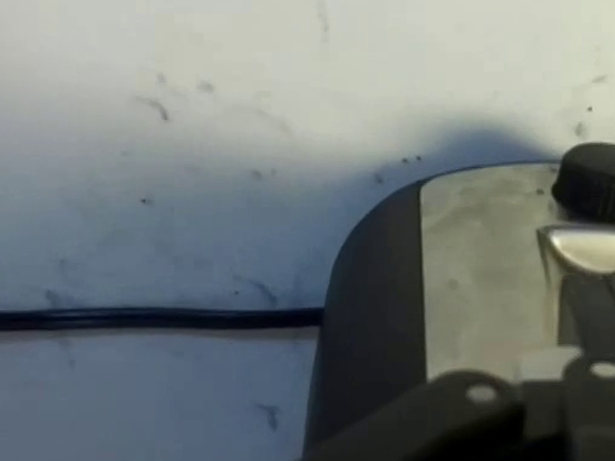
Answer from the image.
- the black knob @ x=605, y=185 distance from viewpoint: 0.218 metres
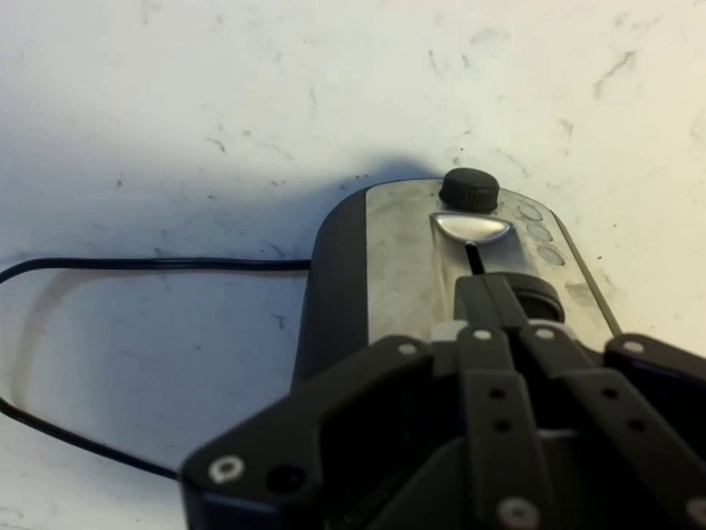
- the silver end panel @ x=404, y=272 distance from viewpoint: 0.208 metres
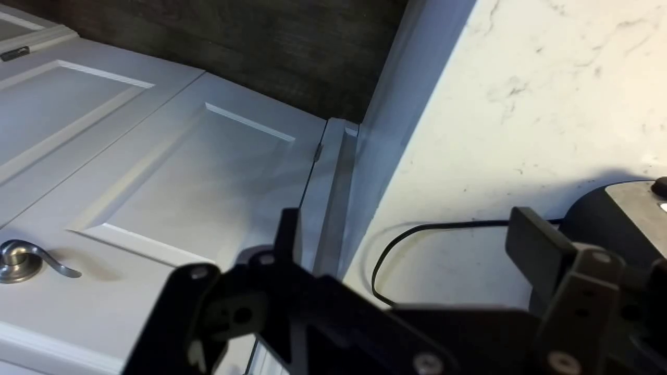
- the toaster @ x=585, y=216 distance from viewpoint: 0.410 metres
